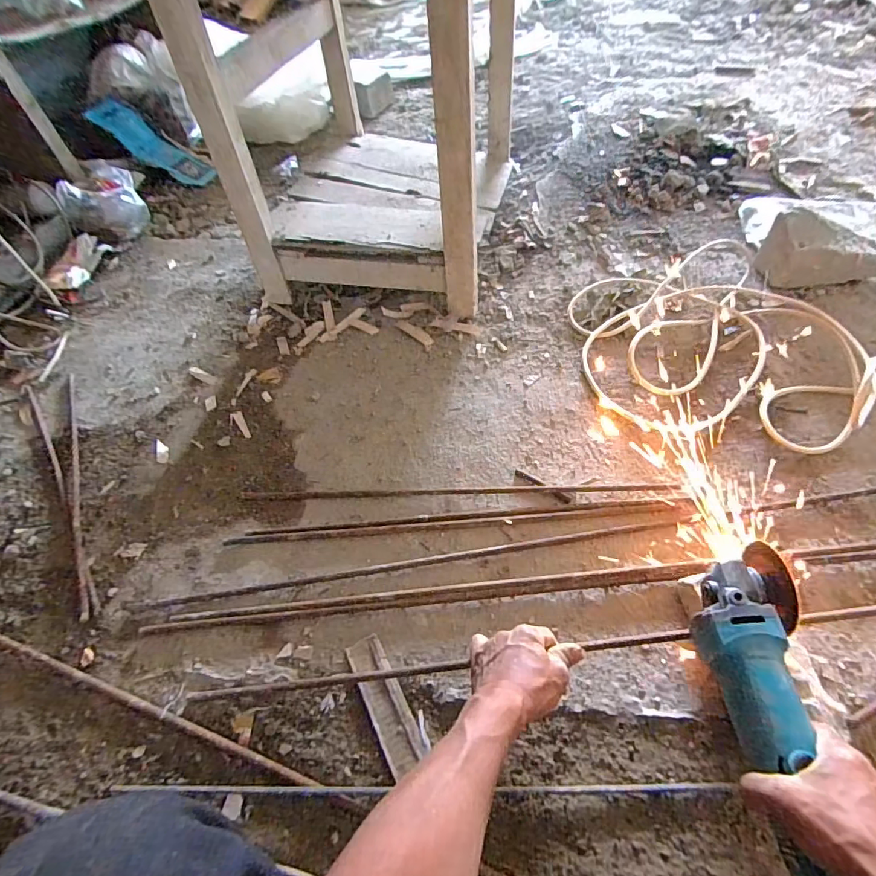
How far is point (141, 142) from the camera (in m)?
1.397
